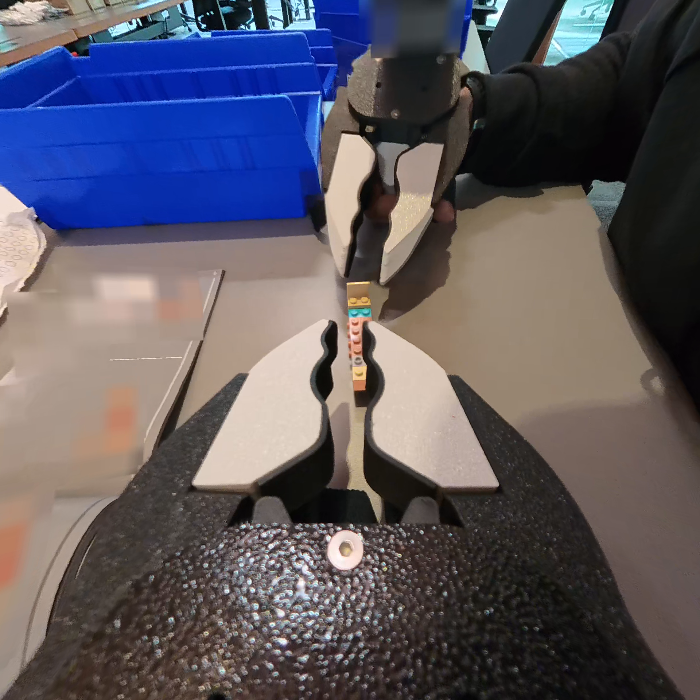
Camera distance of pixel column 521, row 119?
27.3cm.

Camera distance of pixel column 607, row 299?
22.6cm.

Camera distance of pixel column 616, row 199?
36.0cm.

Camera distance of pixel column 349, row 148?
19.6cm.

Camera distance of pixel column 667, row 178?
20.3cm.

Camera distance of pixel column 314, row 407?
8.1cm.

